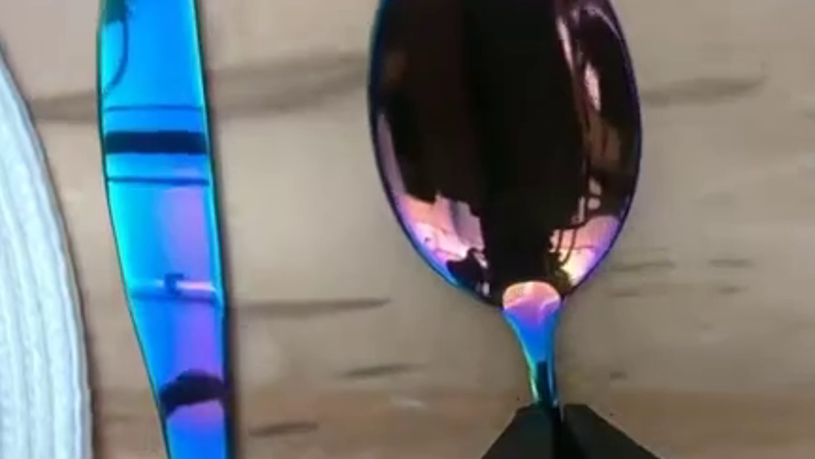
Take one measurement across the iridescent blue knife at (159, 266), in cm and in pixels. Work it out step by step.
Real size ~ 1.8 cm
Edge pixels: (123, 270), (220, 261)
Size in pixels = sqrt((220 - 123)**2 + (270 - 261)**2) = 97 px
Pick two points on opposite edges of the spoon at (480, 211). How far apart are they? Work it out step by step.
Real size ~ 3.7 cm
Edge pixels: (394, 211), (627, 211)
Size in pixels = 627 - 394 = 233 px
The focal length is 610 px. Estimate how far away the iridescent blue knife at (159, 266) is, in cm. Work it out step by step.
Depth = focal length * real size / size in pixels = 610 * 1.8 / 97 = 11.3 cm
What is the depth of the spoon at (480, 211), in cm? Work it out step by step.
Depth = focal length * real size / size in pixels = 610 * 3.7 / 233 = 9.7 cm
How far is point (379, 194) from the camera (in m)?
0.106
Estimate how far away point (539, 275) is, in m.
0.100
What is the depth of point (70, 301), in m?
0.110
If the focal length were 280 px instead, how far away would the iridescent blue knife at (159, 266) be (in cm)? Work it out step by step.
Depth = focal length * real size / size in pixels = 280 * 1.8 / 97 = 5.2 cm
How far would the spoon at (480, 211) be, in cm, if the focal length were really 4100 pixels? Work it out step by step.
Depth = focal length * real size / size in pixels = 4100 * 3.7 / 233 = 65.1 cm
